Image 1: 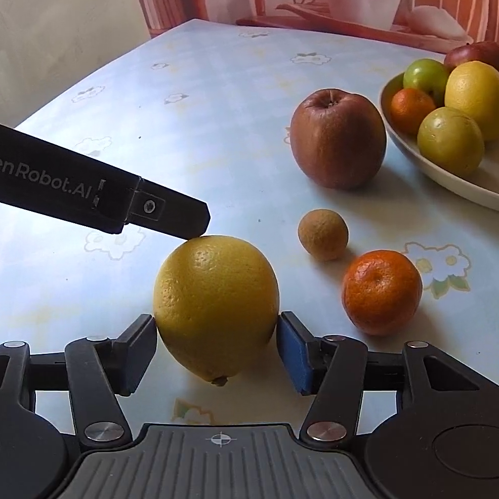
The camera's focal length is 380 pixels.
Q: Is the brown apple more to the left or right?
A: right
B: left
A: A
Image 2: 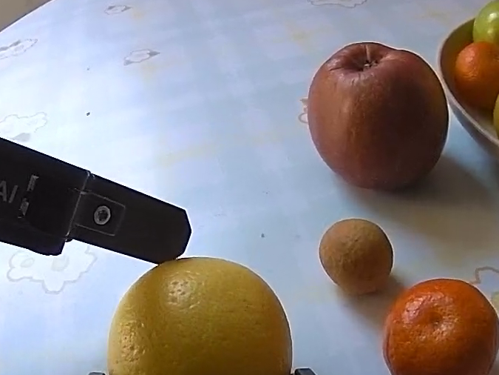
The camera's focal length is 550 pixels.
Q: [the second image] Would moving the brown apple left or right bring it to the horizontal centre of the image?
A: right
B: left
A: B
